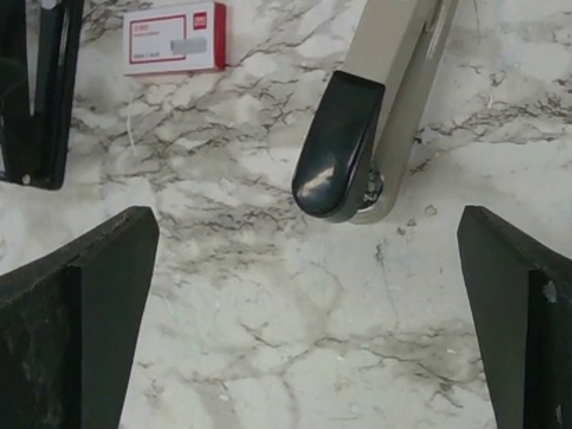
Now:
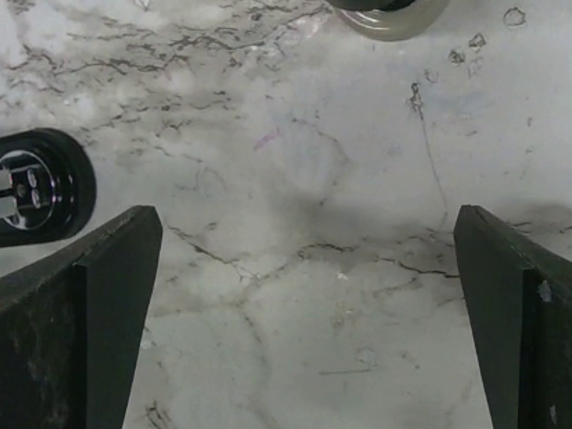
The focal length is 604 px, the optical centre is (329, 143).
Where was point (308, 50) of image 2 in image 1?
[320, 223]
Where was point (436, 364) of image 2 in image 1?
[395, 415]
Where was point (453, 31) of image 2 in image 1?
[398, 218]
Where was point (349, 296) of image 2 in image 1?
[344, 370]
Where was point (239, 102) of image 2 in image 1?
[281, 251]
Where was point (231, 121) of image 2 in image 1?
[277, 262]
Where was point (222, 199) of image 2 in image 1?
[271, 308]
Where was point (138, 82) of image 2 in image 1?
[224, 236]
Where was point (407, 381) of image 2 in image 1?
[379, 425]
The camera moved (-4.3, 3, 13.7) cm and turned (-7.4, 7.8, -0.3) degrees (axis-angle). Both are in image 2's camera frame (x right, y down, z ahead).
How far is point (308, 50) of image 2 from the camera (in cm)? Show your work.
Match in image 1: (320, 223)
Lens distortion: small
Without the rotation = (320, 223) rotated by (7.4, -7.8, 0.3) degrees = (237, 145)
Shift in y = 145 - 50 = 95 px
Pixels from centre = 145 - 143 = 2 px
Depth = (focal length * move down - pixels from centre * move ahead) / shift = (604 * 3 - 2 * 13.7) / 95 = (1812 - 27.4) / 95 = 1784.6 / 95 = 18.8 cm
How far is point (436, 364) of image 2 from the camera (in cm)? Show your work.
Match in image 1: (395, 415)
Lens distortion: small
Without the rotation = (395, 415) rotated by (7.4, -7.8, 0.3) degrees = (310, 325)
Shift in x = 310 - 436 = -126 px
Pixels from centre = 310 - 329 = -19 px
Depth = (focal length * move right - pixels from centre * move ahead) / shift = (604 * (-4.3) - (-19) * 13.7) / (-126) = (-2597.2 - (-260.3)) / (-126) = -2336.9 / (-126) = 18.5 cm
